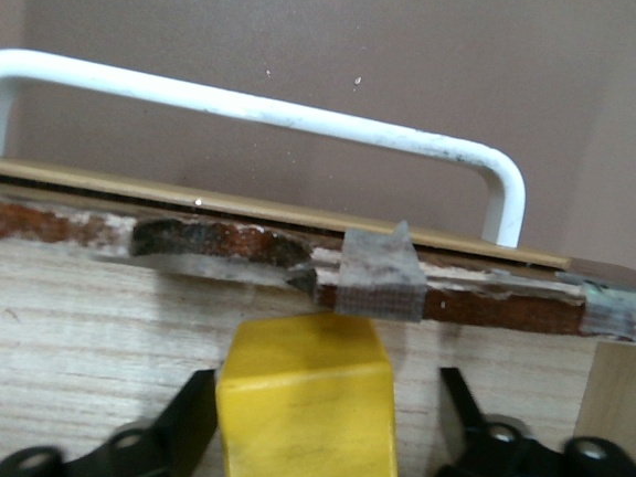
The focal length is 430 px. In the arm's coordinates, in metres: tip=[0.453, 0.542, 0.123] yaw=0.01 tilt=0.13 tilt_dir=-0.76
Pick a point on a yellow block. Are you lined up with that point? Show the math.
Yellow block: at (305, 402)
Spot straight below the gripper: (328, 380)
Error right in the picture ≈ -0.007 m
Error up in the picture ≈ 0.023 m (measured parallel to the ground, though from here the point appears below the landing spot)
Picture right, in the arm's axes = (cos(yaw), sin(yaw)) = (cos(0.01), sin(0.01)) = (1.000, 0.010)
Picture up, in the arm's axes = (-sin(yaw), cos(yaw)) = (-0.010, 1.000)
Move = error right × picture right + error up × picture up = -0.007 × (1.000, 0.010) + 0.023 × (-0.010, 1.000) = (-0.007, 0.023) m
New position = tip + move = (0.453, 0.542) + (-0.007, 0.023) = (0.446, 0.565) m
Distance to move = √((-0.007)² + 0.023²) = 0.024 m
Lined up (within 0.02 m)? 0.024 ≥ 0.02, so no
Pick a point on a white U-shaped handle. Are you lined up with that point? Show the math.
White U-shaped handle: at (20, 65)
Spot straight below the gripper: (328, 380)
Error right in the picture ≈ -0.078 m
Error up in the picture ≈ 0.111 m
Picture right, in the arm's axes = (cos(yaw), sin(yaw)) = (cos(0.01), sin(0.01)) = (1.000, 0.010)
Picture up, in the arm's axes = (-sin(yaw), cos(yaw)) = (-0.010, 1.000)
Move = error right × picture right + error up × picture up = -0.078 × (1.000, 0.010) + 0.111 × (-0.010, 1.000) = (-0.079, 0.110) m
New position = tip + move = (0.453, 0.542) + (-0.079, 0.110) = (0.374, 0.652) m
Distance to move = √((-0.079)² + 0.110²) = 0.135 m
Lined up (within 0.02 m)? 0.135 ≥ 0.02, so no
